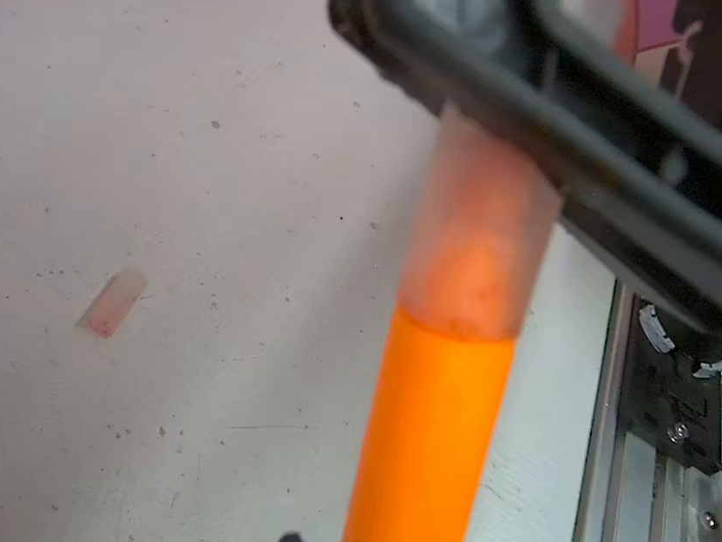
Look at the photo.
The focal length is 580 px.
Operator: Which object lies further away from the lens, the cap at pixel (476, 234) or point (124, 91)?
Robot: point (124, 91)
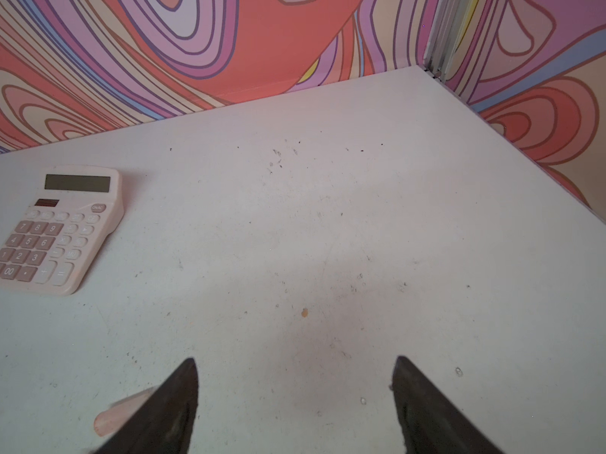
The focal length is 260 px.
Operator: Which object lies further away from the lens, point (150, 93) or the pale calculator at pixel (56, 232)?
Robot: point (150, 93)
